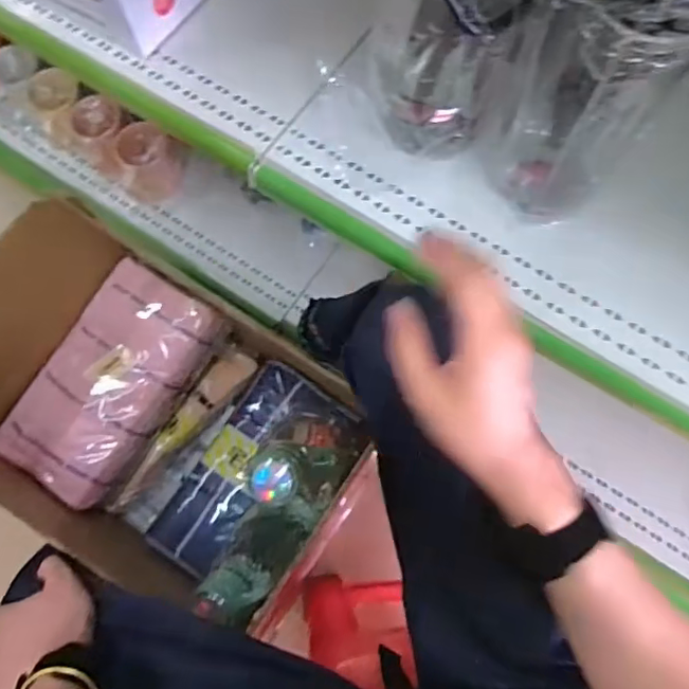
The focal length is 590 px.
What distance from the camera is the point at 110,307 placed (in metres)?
0.909

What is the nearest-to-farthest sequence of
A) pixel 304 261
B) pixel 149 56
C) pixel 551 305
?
pixel 551 305
pixel 149 56
pixel 304 261

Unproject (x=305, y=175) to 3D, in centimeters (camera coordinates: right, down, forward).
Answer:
(-4.0, -18.0, 61.8)

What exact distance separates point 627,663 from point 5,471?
856 mm

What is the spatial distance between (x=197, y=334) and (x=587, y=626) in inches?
26.68

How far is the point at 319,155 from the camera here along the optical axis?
62.5 centimetres

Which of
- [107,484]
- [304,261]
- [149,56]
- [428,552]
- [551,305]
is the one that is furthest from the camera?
[304,261]

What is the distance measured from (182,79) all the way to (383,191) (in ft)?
0.884

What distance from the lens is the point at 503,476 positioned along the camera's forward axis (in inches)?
13.53

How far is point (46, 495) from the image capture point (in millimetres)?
893

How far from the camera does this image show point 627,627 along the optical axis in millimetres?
339

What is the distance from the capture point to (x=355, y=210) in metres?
0.608

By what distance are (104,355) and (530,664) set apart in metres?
0.711

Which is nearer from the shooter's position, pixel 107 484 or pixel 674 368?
pixel 674 368

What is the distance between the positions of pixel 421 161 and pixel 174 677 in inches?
21.02

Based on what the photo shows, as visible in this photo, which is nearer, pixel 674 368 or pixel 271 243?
pixel 674 368

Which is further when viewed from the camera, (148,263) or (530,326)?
(148,263)

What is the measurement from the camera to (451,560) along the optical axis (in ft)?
1.603

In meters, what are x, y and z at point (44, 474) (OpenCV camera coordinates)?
(-0.423, 0.182, 0.870)

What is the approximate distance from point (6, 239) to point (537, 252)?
61.2 centimetres

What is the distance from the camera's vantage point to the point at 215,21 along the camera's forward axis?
683mm

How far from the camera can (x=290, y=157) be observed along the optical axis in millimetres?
623

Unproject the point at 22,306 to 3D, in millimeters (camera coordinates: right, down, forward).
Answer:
(-429, -54, 812)
